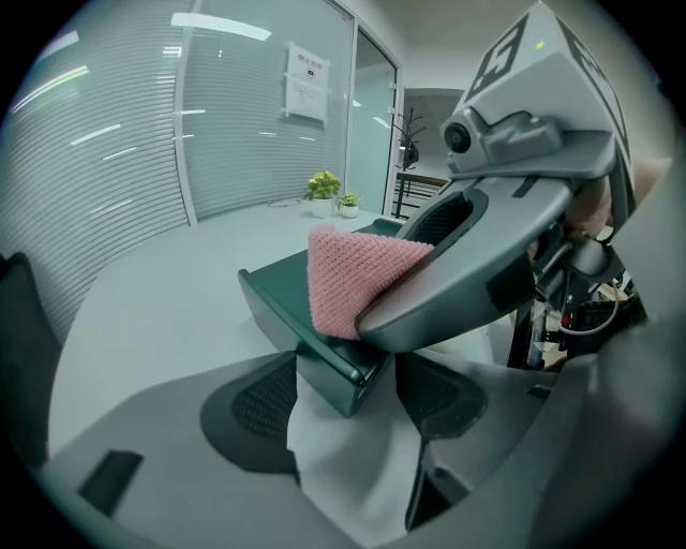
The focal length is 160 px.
Input: For this image, determine the depth of the point at x=248, y=212.
a: 24.2 inches
b: 12.4 inches
Output: a
Input: Measure the straight-line distance from the point at x=322, y=161 to the point at x=422, y=164.
a: 271.8 inches
b: 142.8 inches
Output: b
Input: how about the point at x=327, y=154, is it farther than 30 inches from the camera
a: Yes
b: No
Output: a
Input: Say whether the point at x=422, y=164 is located less than 90 inches from the camera that shot this.
a: No
b: Yes
Output: a
Input: Estimate the camera's range to the point at x=287, y=323.
a: 3.6 inches
b: 1.7 inches
Output: a
Input: Along the viewing direction, how far away is the point at x=322, y=161?
a: 21.4 inches
b: 37.3 inches
Output: b
Input: The point at x=358, y=390 — depth?
a: 1.8 inches
b: 2.6 inches
c: 1.3 inches
d: 3.8 inches
Output: b
